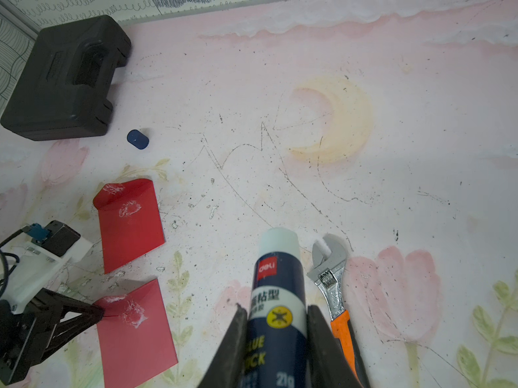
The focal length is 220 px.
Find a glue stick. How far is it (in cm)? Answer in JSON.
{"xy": [274, 368], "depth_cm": 6.5}
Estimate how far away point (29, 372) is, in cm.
33.2
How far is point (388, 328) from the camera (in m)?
0.258
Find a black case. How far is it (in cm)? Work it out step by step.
Pixel: (58, 106)
Edge pixels: (49, 139), (84, 20)
Size in pixels = √((84 − 49)² + (139 − 20)²) = 124 px
Actual size ≈ 23.7 cm
Distance from the camera = focal length × actual size / size in pixels = 220 × 23.7 / 124 = 42.0 cm
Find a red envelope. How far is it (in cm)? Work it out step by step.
Pixel: (126, 203)
Edge pixels: (122, 183), (135, 258)
Size in pixels = √((135 − 122)² + (258 − 183)²) = 76 px
Actual size ≈ 11.9 cm
Distance from the camera = focal length × actual size / size in pixels = 220 × 11.9 / 76 = 34.4 cm
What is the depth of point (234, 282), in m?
0.309
